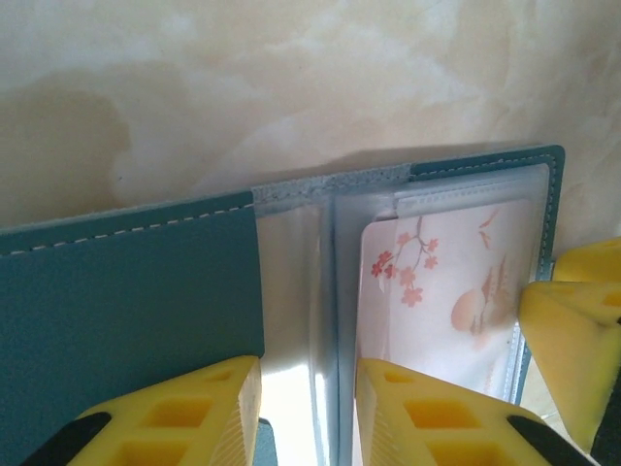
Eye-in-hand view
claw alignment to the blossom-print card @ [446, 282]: right 0.04 metres, up 0.02 metres
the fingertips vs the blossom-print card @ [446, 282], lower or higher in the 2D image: lower
